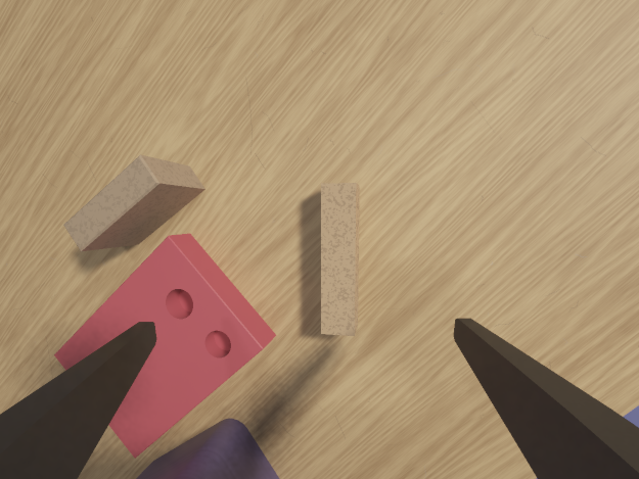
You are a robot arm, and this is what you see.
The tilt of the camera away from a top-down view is 12 degrees.
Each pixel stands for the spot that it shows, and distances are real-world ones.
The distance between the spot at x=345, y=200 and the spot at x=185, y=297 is 10 cm.
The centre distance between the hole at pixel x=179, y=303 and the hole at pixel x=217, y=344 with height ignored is 3 cm.
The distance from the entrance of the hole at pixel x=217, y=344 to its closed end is 1 cm.
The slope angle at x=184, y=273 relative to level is 0 degrees.
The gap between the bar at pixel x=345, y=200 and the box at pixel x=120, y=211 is 7 cm.
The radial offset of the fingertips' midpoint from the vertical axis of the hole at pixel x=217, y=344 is 6 cm.
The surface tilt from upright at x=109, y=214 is 89 degrees.
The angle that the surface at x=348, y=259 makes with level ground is 0 degrees.
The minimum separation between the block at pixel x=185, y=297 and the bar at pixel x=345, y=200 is 3 cm.
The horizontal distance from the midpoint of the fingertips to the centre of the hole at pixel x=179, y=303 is 8 cm.
